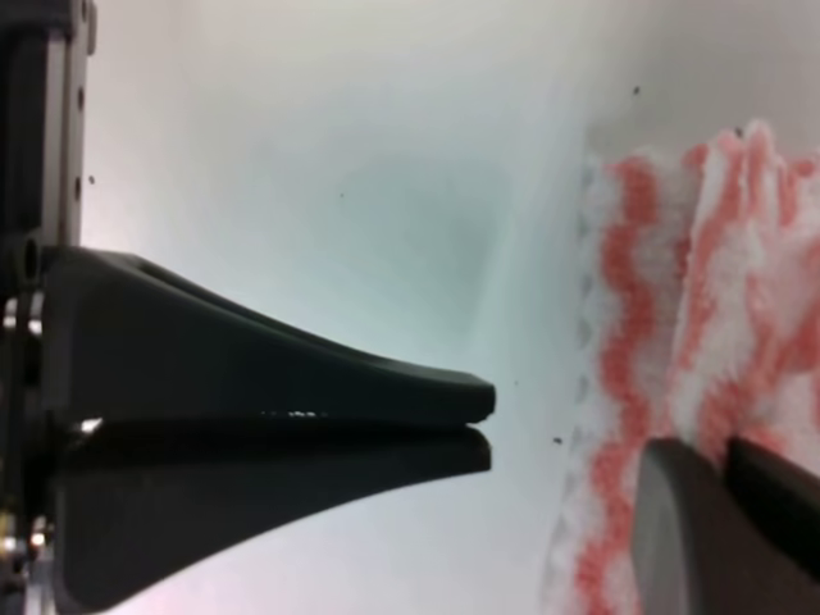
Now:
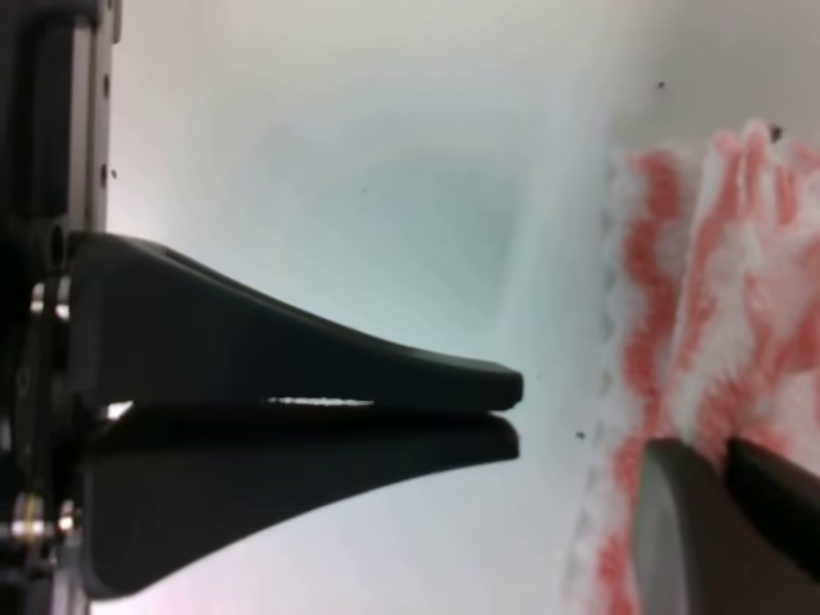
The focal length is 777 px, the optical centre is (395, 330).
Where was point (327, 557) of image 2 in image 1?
[302, 565]
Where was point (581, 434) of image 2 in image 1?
[558, 440]
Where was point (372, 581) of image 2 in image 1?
[347, 589]
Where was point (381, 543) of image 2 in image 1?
[356, 551]
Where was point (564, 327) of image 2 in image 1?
[540, 333]
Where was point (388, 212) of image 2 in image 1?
[365, 215]
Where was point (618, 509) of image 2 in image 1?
[592, 518]
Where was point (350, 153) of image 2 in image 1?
[327, 156]
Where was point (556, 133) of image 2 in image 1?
[533, 138]
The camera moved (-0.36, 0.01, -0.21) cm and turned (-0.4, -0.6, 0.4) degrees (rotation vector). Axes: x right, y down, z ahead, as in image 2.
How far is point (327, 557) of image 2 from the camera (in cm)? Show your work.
Match in image 1: (302, 565)
Lens distortion: small
Corrected for the turn = (302, 565) rotated by (0.4, 0.6, -0.4) degrees = (312, 559)
Parallax in x = 312 - 327 = -15 px
Pixels from centre = 312 - 395 = -83 px
Depth = (focal length * move right - pixels from centre * move ahead) / parallax = (777 * (-0.36) - (-83) * (-0.21)) / (-15) = (-279.72 - 17.43) / (-15) = -297.15 / (-15) = 19.8 cm
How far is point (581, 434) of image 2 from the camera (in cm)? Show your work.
Match in image 1: (558, 440)
Lens distortion: small
Corrected for the turn = (558, 440) rotated by (0.4, 0.6, -0.4) degrees = (567, 434)
Parallax in x = 567 - 581 = -14 px
Pixels from centre = 567 - 395 = 172 px
Depth = (focal length * move right - pixels from centre * move ahead) / parallax = (777 * (-0.36) - 172 * (-0.21)) / (-14) = (-279.72 - (-36.12)) / (-14) = -243.6 / (-14) = 17.4 cm
